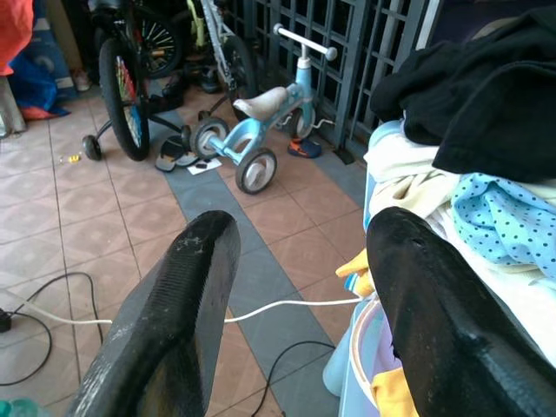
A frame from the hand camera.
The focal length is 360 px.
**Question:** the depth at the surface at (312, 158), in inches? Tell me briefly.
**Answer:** From the lens, the surface at (312, 158) is about 58in away.

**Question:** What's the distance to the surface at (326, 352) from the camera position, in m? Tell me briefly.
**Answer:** The surface at (326, 352) is at a depth of 0.91m.

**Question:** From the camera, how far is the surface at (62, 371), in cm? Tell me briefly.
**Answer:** The estimated depth of the surface at (62, 371) from the camera is 86cm.

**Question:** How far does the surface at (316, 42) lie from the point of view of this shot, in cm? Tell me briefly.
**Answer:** The camera sees the surface at (316, 42) at a depth of 143cm.

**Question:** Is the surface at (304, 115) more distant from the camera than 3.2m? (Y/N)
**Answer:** N.

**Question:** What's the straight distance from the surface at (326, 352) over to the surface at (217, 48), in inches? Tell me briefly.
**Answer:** The surface at (326, 352) and the surface at (217, 48) are 53in apart.

